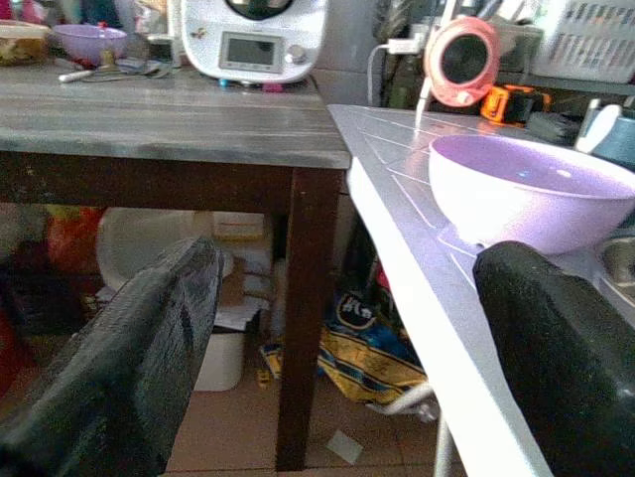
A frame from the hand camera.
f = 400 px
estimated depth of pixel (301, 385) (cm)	72.1
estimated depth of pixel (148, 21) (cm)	94.0
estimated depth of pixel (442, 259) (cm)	28.6
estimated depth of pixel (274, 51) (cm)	78.4
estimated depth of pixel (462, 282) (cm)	26.1
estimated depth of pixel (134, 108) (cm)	57.8
